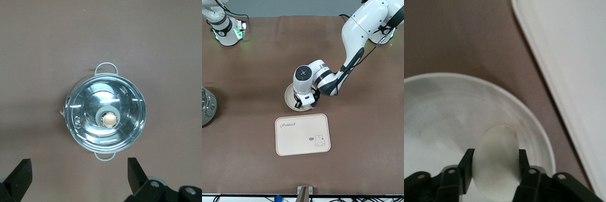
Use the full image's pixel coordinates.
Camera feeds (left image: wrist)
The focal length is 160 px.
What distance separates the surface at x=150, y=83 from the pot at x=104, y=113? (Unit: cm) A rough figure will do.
Approximately 27 cm.
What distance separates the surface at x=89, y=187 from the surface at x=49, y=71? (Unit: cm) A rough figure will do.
Approximately 49 cm.
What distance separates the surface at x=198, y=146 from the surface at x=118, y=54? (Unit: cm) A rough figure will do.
Approximately 50 cm.
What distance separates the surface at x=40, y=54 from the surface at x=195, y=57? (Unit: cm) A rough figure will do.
Approximately 58 cm.
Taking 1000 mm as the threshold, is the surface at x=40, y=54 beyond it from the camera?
Nope
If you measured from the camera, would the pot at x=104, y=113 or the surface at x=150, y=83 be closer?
The pot at x=104, y=113, by the look of it.
